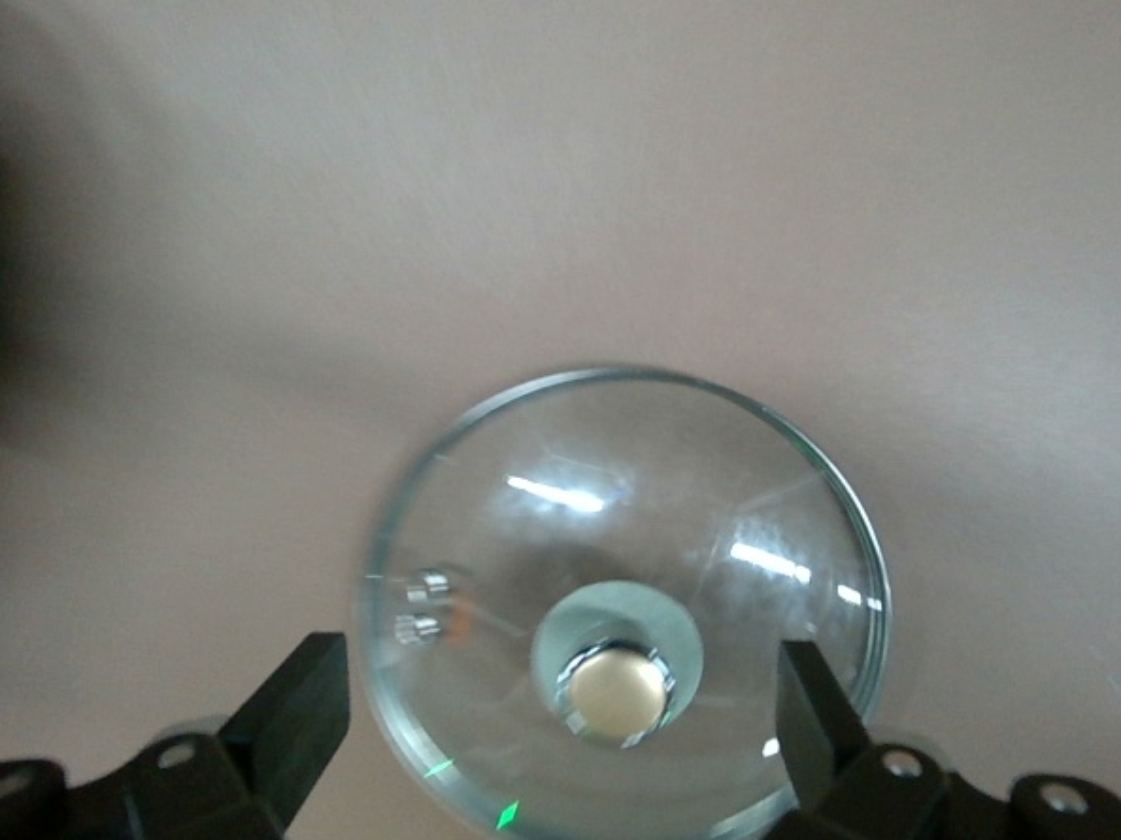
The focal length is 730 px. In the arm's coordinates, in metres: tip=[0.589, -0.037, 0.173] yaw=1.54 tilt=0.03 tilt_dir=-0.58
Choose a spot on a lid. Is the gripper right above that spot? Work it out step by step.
Lid: pixel (568, 491)
Where the gripper would land: (594, 497)
Error right in the image ≈ -0.011 m
Error up in the image ≈ 0.003 m
Image right, in the arm's axes = (cos(yaw), sin(yaw)) = (cos(1.54), sin(1.54)) = (0.031, 1.000)
Image up, in the arm's axes = (-sin(yaw), cos(yaw)) = (-1.000, 0.031)
Move = error right × image right + error up × image up = -0.011 × (0.031, 1.000) + 0.003 × (-1.000, 0.031) = (-0.003, -0.011) m
New position = tip + move = (0.589, -0.037) + (-0.003, -0.011) = (0.586, -0.048) m
Length of the move = √((-0.003)² + (-0.011)²) = 0.011 m
Lined up (within 0.02 m)? 0.011 < 0.02, so yes
